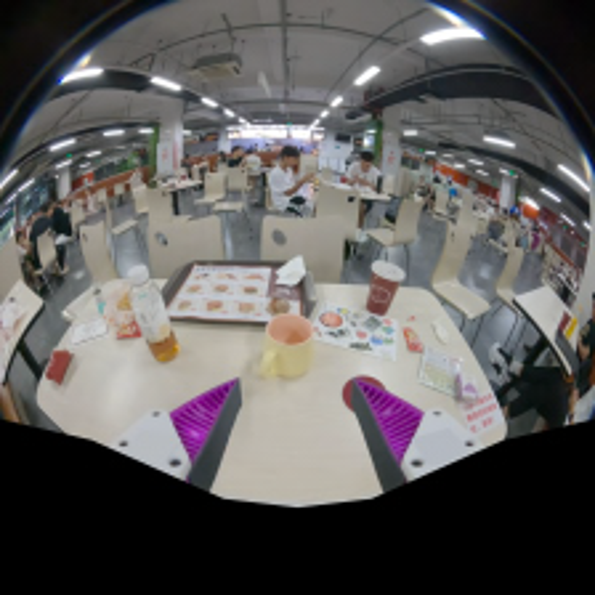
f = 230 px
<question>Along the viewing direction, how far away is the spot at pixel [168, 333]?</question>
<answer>0.403 m</answer>
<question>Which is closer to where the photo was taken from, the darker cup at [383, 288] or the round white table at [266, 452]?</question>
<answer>the round white table</answer>
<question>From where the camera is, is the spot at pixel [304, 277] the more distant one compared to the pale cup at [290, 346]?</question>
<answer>yes</answer>
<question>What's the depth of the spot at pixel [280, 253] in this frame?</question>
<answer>0.908 m</answer>
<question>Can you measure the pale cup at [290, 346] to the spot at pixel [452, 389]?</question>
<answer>0.375 m</answer>
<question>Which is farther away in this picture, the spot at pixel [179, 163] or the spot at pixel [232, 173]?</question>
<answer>the spot at pixel [179, 163]</answer>
